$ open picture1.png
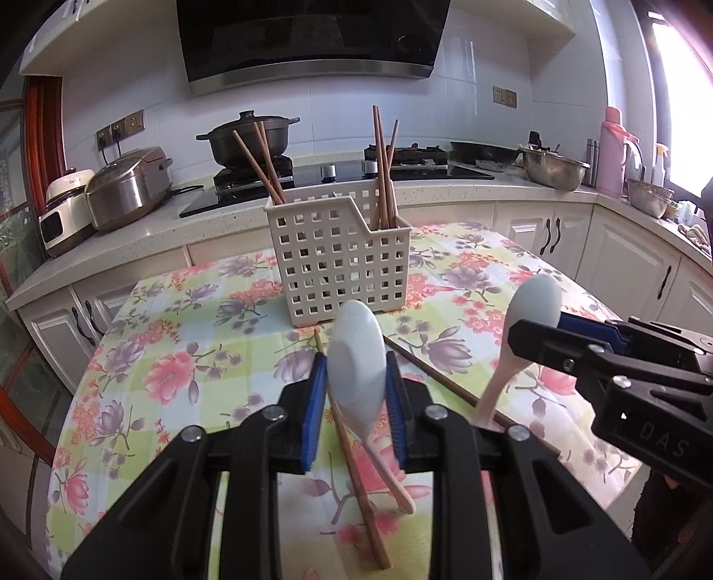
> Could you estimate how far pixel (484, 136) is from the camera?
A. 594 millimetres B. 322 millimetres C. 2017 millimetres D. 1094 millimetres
D
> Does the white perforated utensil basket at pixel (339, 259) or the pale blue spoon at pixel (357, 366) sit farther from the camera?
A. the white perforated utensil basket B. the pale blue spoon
A
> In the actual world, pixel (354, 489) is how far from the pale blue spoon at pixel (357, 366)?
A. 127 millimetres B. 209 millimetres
A
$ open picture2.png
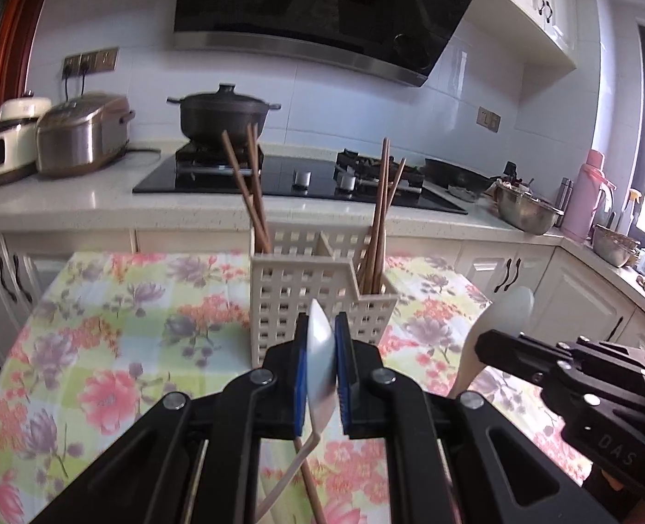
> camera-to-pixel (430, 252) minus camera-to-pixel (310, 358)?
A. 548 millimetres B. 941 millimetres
A
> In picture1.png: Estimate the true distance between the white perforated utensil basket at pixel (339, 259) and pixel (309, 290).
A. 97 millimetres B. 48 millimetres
B
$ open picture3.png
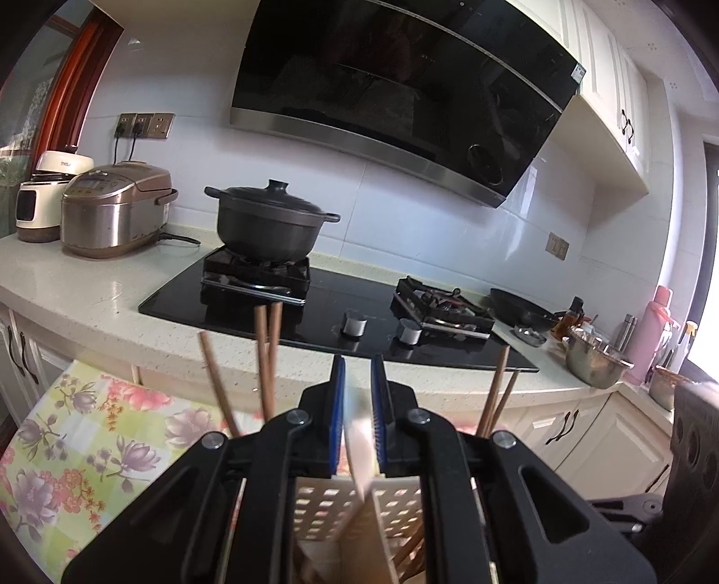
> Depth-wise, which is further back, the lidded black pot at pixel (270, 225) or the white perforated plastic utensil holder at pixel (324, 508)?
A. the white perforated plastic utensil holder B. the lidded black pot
B
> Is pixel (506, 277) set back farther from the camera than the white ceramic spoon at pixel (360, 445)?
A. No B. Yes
B
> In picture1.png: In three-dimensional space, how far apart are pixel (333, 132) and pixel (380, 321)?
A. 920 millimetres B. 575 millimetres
A
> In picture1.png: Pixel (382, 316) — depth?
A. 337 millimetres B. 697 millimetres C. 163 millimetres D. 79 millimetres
A
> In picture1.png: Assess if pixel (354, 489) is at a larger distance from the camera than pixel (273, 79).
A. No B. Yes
A
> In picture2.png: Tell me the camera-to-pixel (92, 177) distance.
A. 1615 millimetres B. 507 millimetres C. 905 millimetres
B
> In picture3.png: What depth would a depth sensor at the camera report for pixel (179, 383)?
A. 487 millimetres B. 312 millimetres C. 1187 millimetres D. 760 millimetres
B
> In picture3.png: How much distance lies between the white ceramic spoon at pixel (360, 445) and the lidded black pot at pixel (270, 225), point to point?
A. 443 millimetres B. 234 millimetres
A
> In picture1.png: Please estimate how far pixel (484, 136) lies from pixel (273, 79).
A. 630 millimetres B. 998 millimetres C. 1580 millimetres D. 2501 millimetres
B
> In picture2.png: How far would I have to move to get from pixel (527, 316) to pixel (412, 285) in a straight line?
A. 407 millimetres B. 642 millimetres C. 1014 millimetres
A
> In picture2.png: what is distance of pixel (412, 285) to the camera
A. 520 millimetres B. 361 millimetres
A
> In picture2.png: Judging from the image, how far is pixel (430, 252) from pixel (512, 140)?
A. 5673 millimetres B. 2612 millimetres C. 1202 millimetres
C
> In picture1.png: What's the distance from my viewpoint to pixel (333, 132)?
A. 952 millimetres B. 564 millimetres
A
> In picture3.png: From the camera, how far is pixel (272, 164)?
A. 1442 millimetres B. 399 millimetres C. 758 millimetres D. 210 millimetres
C
